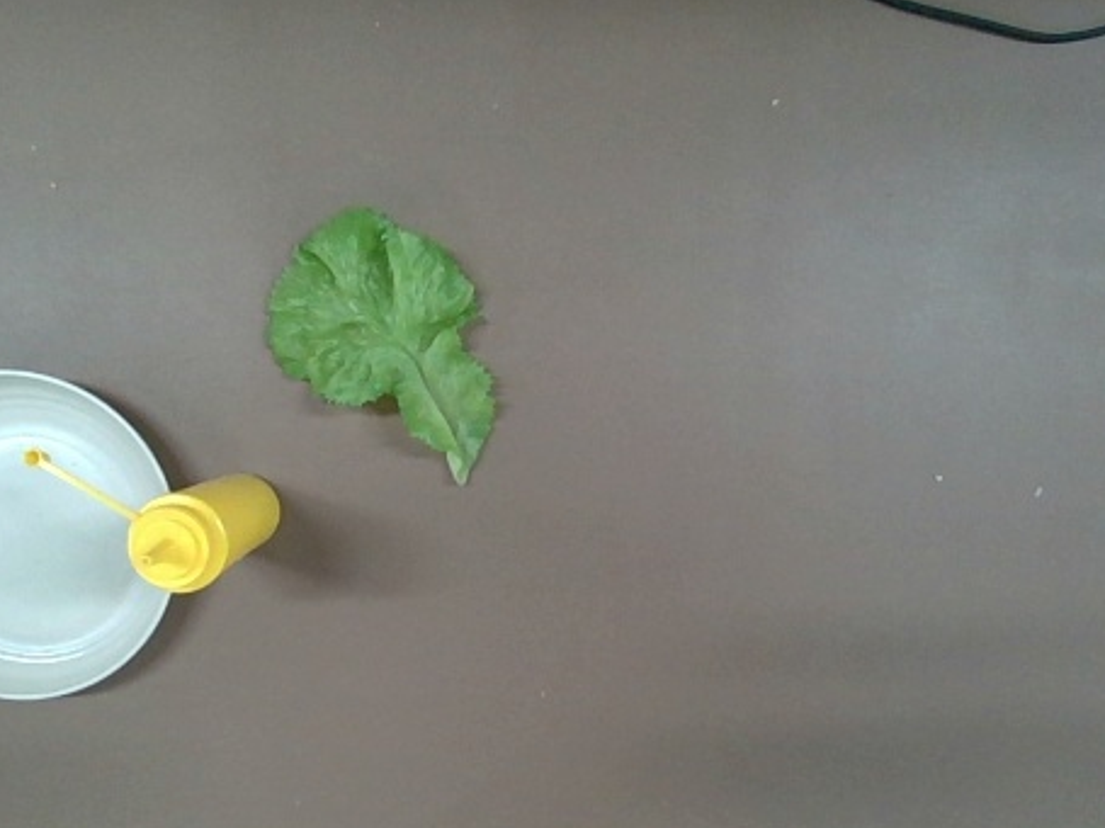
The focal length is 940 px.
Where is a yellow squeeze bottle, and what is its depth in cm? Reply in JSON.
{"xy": [205, 535], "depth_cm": 43.3}
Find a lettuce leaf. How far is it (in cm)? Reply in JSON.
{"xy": [382, 333], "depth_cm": 55.6}
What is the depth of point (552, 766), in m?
0.608
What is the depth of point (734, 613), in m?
0.597
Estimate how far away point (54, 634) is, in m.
0.584
